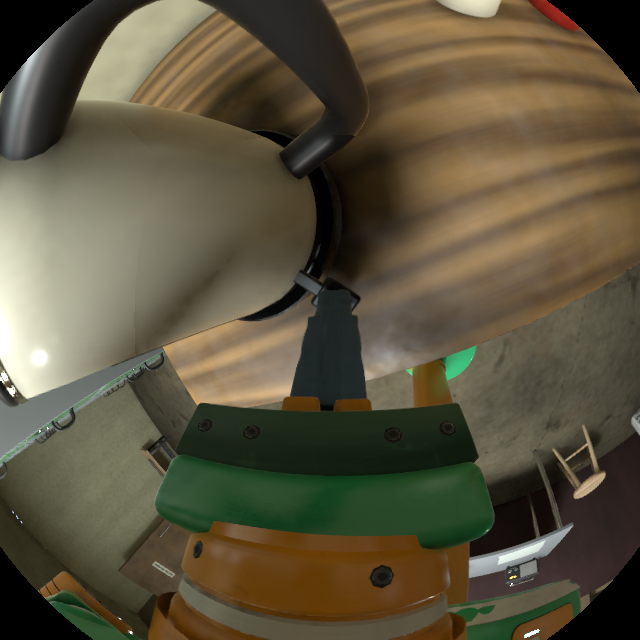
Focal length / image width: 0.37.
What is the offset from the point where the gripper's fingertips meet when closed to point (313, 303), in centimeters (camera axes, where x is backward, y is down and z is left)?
(-0.6, 0.2, 1.5)

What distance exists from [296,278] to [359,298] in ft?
0.156

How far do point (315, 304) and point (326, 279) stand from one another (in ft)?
0.068

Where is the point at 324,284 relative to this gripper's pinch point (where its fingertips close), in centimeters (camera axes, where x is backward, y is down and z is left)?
(0.1, -1.2, 0.7)

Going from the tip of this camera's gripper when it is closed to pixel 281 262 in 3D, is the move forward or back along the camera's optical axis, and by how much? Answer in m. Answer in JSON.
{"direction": "back", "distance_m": 0.032}

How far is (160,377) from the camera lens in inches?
79.82

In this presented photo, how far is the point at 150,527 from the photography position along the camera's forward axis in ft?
5.637

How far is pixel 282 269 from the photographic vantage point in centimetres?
14.2

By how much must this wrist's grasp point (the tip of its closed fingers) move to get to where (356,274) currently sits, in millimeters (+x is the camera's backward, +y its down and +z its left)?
(-26, -24, -20)

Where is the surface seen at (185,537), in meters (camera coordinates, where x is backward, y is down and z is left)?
(-1.762, 2.820, 1.744)

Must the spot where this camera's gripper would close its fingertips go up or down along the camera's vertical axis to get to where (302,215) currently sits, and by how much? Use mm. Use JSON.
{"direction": "up", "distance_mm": 51}

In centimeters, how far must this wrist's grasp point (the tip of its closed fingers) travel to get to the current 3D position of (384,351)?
7.6

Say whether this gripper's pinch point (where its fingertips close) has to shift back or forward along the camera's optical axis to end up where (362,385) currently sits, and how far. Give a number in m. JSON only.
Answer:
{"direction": "back", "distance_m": 0.084}

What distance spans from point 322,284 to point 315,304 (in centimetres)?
1.6

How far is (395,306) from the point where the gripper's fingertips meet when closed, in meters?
0.058

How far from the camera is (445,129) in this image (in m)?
0.127

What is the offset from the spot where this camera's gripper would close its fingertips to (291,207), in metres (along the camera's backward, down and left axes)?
(0.043, -0.051, 0.027)

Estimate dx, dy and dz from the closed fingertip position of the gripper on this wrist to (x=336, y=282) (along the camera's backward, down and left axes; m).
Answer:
(0.003, -0.013, -0.001)

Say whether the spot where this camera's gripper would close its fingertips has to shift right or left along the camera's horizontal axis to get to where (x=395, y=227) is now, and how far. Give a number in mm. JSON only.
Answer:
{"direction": "right", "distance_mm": 49}

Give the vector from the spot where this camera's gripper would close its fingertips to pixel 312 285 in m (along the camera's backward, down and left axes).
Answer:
(-0.001, -0.011, 0.016)
